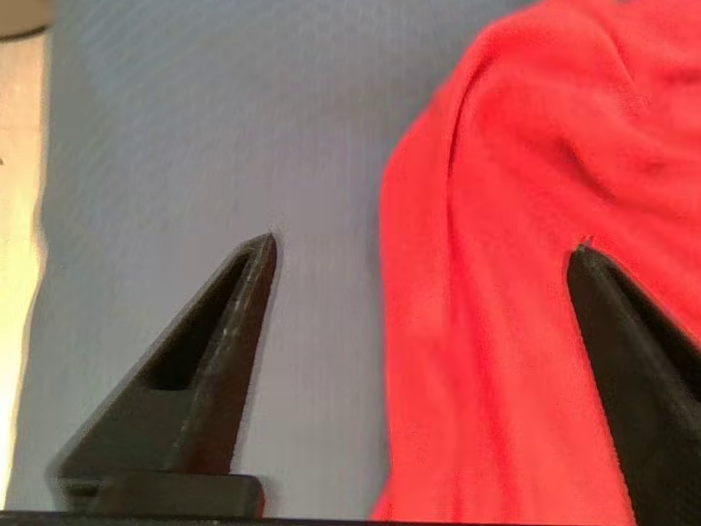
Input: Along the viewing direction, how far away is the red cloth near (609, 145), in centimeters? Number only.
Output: 19.3
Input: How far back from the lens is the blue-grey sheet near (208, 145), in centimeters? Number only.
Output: 22.7
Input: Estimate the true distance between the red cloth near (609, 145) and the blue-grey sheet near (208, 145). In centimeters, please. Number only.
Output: 17.8
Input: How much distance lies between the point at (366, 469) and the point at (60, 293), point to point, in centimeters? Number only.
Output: 17.1
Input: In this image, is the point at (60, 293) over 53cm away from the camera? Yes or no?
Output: no
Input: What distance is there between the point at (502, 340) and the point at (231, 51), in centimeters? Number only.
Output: 17.9
